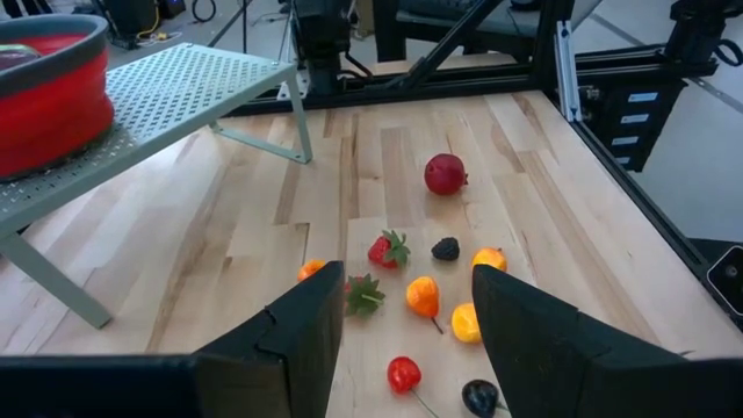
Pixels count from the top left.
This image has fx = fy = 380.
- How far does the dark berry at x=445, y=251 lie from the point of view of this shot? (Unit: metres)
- 0.363 m
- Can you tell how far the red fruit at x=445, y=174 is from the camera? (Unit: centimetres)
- 42.3 cm
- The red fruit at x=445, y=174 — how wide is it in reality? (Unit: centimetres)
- 4.4 cm
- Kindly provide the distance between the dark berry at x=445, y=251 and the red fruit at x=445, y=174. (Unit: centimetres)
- 10.0 cm
